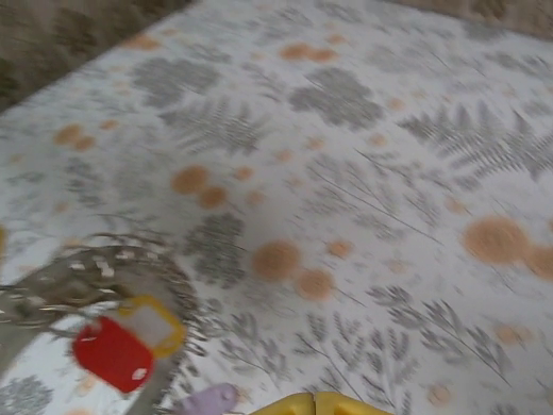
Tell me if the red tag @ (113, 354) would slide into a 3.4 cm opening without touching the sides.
yes

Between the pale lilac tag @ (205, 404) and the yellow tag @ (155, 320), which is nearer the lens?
yellow tag

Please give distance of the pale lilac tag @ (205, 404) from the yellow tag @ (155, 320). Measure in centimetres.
11.0

